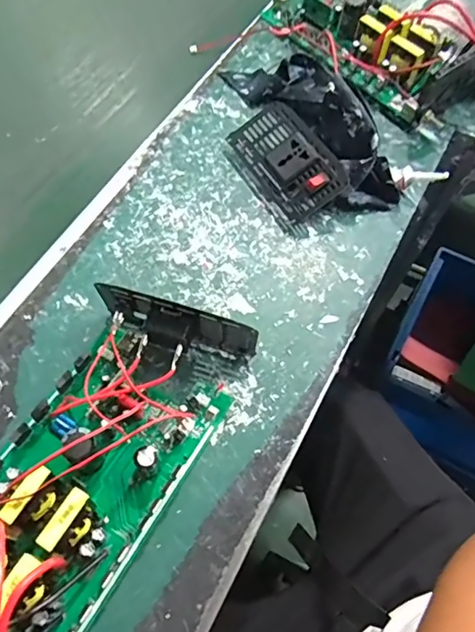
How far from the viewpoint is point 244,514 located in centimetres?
36.3

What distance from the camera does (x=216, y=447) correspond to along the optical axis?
0.38 m

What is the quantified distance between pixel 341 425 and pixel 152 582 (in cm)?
32.0

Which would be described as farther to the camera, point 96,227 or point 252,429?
point 96,227

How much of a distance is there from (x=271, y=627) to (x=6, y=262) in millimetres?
739

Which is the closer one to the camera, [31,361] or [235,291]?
[31,361]

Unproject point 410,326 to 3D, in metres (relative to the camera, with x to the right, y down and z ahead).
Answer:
(0.339, 0.021, 0.974)

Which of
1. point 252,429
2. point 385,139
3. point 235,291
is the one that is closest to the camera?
point 252,429

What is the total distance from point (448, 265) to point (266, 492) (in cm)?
86.6

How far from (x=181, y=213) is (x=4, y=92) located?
1.951 feet

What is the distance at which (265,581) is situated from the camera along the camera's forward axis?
0.99 metres

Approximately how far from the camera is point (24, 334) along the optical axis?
0.42 meters

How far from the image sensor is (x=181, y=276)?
1.503 ft

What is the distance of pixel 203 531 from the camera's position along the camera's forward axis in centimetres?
35.5

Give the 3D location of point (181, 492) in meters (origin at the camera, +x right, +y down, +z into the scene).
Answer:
(-0.043, 0.136, 0.367)

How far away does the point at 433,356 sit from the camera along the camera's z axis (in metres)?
1.09

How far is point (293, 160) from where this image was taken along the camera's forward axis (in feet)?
1.64

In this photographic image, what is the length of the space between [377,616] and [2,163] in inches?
34.34

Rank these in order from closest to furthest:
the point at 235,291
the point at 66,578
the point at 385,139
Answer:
the point at 66,578, the point at 235,291, the point at 385,139

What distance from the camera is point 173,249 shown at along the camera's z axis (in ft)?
1.55

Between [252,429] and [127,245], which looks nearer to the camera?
[252,429]

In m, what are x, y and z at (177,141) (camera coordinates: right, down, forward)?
(-0.066, -0.189, 0.539)

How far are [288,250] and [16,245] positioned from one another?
2.029 ft
